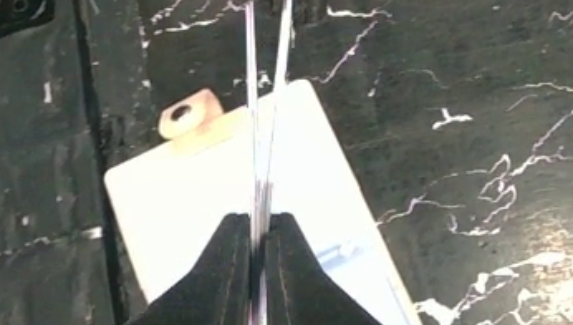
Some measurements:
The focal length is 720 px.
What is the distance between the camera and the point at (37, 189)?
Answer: approximately 13.7 in
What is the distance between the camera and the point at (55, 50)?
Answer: approximately 14.2 in
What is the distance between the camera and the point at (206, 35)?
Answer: approximately 13.5 in
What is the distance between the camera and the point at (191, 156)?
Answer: approximately 12.6 in
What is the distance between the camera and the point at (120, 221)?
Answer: approximately 12.6 in
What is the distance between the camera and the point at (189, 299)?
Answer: approximately 3.8 in
